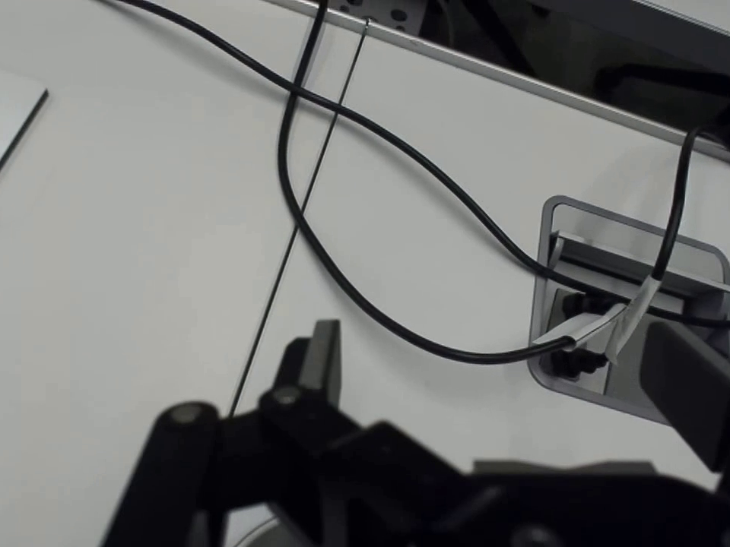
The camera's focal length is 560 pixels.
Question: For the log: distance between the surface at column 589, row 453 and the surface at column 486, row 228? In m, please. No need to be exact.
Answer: 0.17 m

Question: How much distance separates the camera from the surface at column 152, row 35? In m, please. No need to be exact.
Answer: 0.43 m

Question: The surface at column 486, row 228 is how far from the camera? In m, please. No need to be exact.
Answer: 0.41 m

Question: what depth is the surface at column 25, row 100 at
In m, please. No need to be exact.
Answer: 0.39 m

